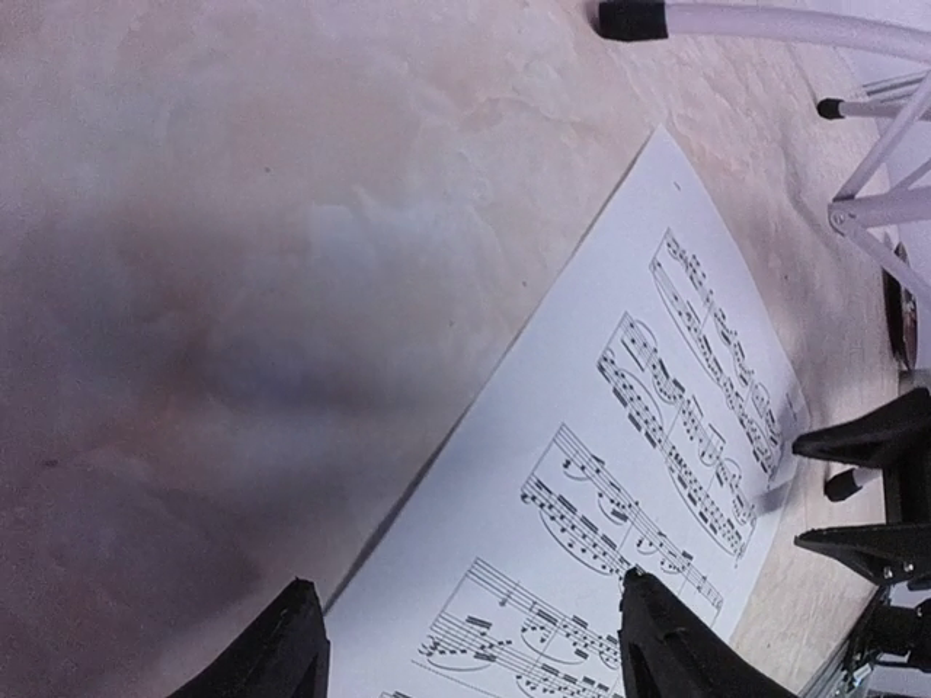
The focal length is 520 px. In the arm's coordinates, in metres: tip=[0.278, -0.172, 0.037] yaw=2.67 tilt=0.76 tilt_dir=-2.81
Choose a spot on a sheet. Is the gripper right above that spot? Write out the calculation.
Sheet: at (626, 439)
Spot straight below the gripper: (403, 561)
Offset right in the picture ≈ 0.083 m
Offset up in the picture ≈ 0.023 m
Picture right, in the arm's axes = (cos(yaw), sin(yaw)) = (cos(2.67), sin(2.67)) = (-0.891, 0.454)
Picture up, in the arm's axes = (-sin(yaw), cos(yaw)) = (-0.454, -0.891)
Move = offset right * picture right + offset up * picture up = 0.083 * (-0.891, 0.454) + 0.023 * (-0.454, -0.891) = (-0.084, 0.017) m
Goal = tip + move = (0.278, -0.172) + (-0.084, 0.017) = (0.194, -0.155) m
Length of the move = sqrt((-0.084)^2 + 0.017^2) = 0.086 m
Lined up (within 0.02 m)? 0.086 >= 0.02, so no
